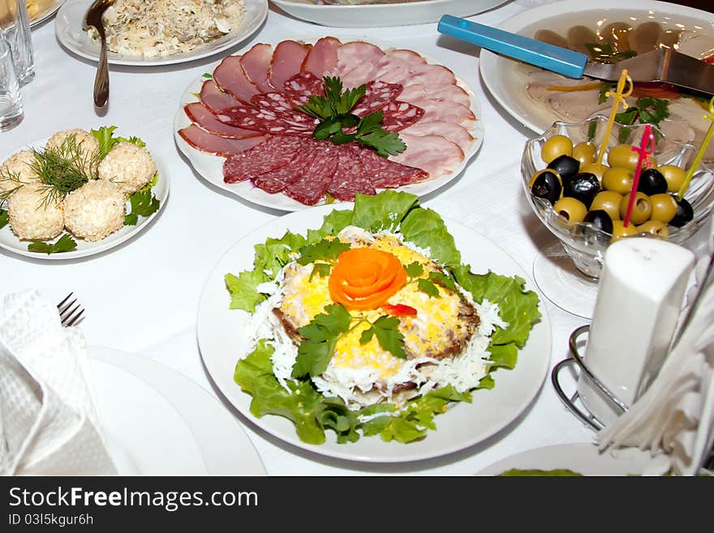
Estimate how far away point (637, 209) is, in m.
0.792
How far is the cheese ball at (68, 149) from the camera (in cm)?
90.9
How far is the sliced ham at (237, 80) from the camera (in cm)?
102.7
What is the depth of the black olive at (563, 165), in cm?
82.7
